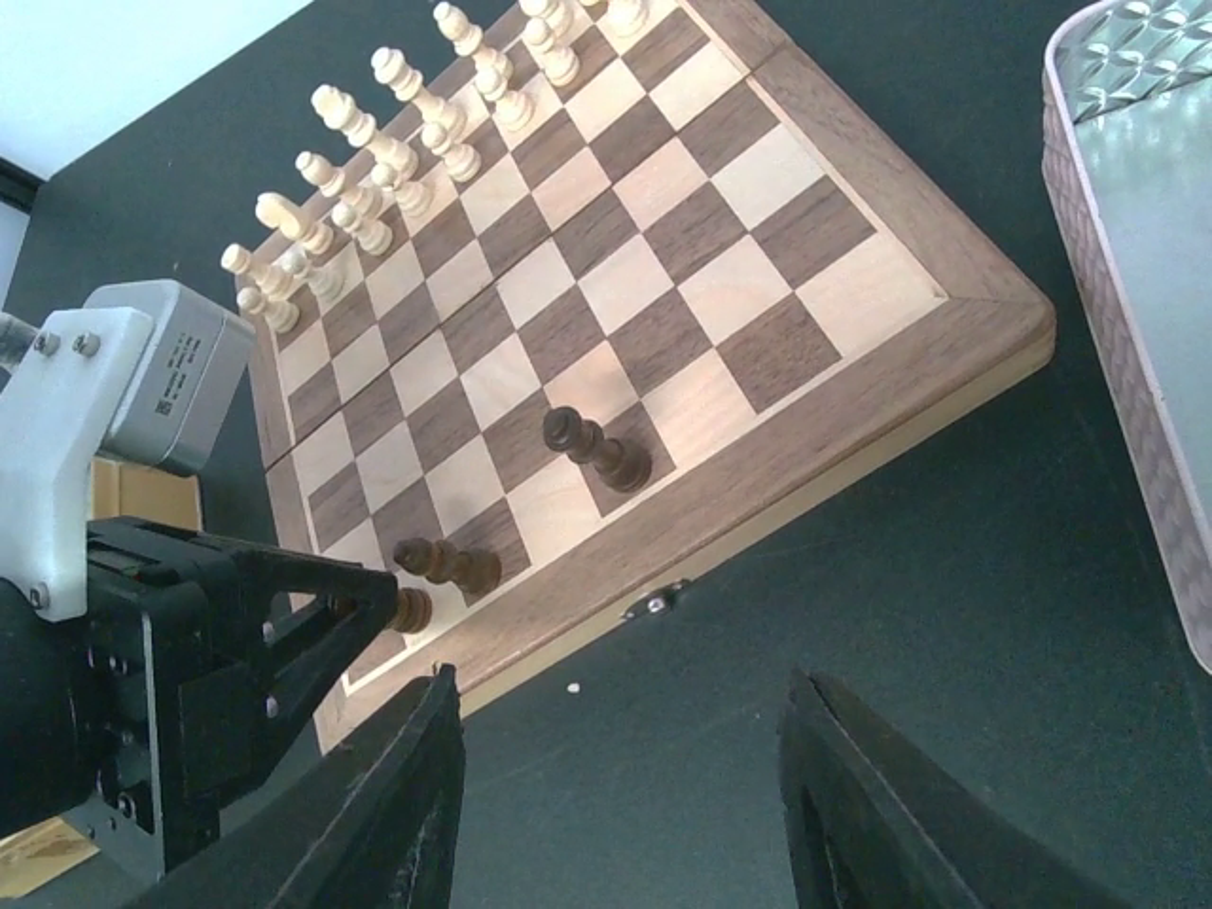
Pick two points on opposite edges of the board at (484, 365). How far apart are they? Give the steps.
True span ≈ 28.6 cm
Endpoints: (272, 495), (873, 129)
Apparent span = √((873 - 272)² + (495 - 129)²) = 704 px
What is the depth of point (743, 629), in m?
0.238
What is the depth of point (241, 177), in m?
0.503
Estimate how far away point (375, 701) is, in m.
0.274
